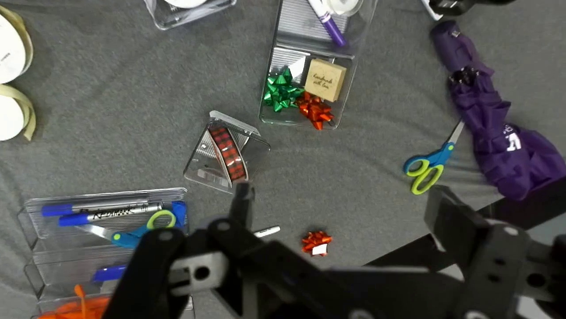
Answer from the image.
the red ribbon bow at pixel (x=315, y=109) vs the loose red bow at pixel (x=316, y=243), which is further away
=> the loose red bow
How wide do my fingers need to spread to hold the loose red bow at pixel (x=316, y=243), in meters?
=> 0.05 meters
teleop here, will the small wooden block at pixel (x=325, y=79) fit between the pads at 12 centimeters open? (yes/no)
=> yes
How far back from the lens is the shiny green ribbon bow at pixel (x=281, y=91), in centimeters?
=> 51 centimeters
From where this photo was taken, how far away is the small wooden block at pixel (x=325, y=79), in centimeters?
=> 49 centimeters
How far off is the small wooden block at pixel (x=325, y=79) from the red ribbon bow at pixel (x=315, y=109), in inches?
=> 2 inches
